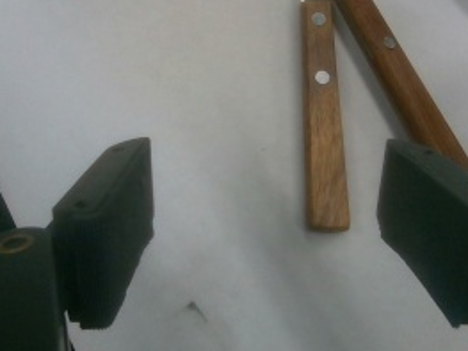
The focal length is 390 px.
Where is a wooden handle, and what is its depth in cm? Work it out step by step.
Location: (420, 116)
Edges: (384, 86), (413, 69)
Size in the image = sqrt((413 - 384)**2 + (86 - 69)**2) = 34 px
Physical size ~ 1.3 cm
Distance = focal length * physical size / size in the image = 390 * 1.3 / 34 = 14.9 cm
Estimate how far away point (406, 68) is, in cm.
15.9
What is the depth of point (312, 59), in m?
0.161
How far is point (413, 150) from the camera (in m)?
0.089
